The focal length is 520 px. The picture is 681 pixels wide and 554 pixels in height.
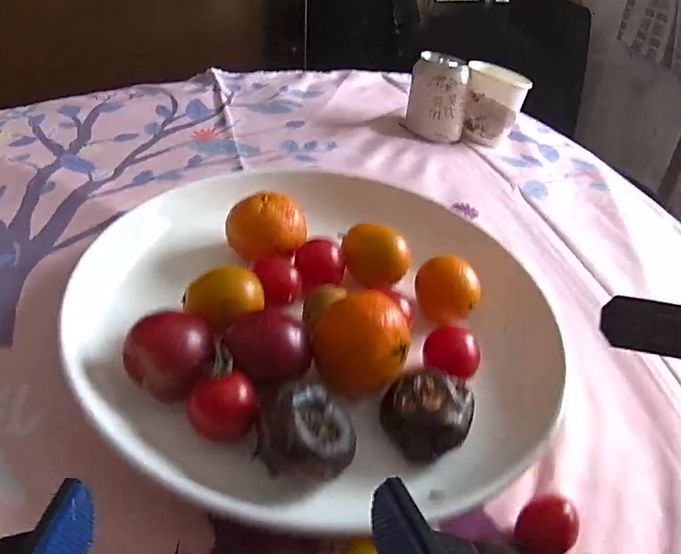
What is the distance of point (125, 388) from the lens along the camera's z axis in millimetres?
214

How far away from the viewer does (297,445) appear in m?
0.18

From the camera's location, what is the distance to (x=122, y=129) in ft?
1.58

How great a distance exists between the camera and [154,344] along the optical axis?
0.20m

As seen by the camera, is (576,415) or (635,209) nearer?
(576,415)

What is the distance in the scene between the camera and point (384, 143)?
0.52m

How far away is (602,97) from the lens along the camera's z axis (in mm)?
1516

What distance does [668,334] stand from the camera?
15.9 centimetres

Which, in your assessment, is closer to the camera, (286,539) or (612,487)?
(286,539)

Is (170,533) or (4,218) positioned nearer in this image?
(170,533)

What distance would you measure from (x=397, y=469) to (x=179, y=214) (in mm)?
201

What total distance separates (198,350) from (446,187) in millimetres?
318

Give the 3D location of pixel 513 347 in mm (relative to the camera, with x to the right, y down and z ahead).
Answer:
(97, 35, 275)

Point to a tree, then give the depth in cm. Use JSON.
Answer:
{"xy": [2, 288], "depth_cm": 27.2}

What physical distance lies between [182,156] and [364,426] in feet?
1.05

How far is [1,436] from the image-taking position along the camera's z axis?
19.1 cm

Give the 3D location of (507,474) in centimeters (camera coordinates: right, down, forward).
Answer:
(6.8, 7.3, 18.5)

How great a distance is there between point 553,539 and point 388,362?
0.10m
